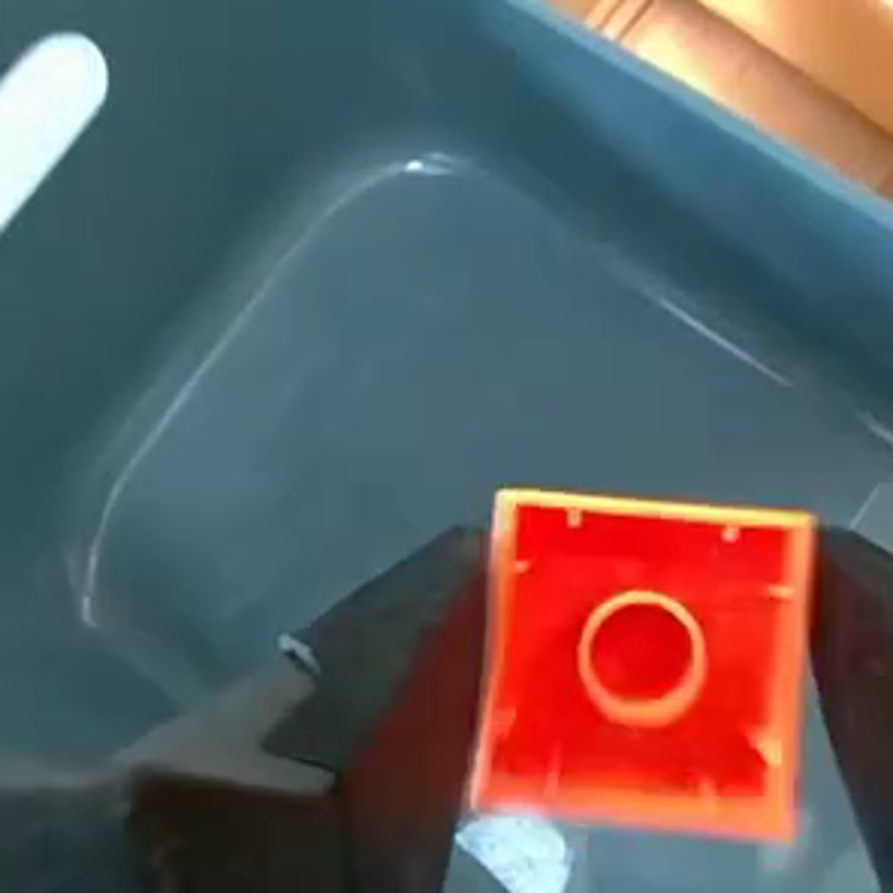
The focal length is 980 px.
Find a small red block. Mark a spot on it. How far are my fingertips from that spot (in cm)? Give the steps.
Where the fingertips would meet: at (662, 578), depth ≈ 11.0 cm
Small red block: at (647, 589), depth ≈ 10.2 cm
Ahead = object depth − fingertip depth = 10.2 − 11.0 = -0.8 cm
Right of the fingertips ≈ -0.2 cm
Down from the fingertips ≈ 0.0 cm
Straight-line distance = √(ahead² + right² + down²) = √((-0.8)² + (-0.2)² + 0.0²) = 0.8 cm
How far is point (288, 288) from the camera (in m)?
0.19
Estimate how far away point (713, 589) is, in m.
0.10
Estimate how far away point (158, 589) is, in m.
0.18
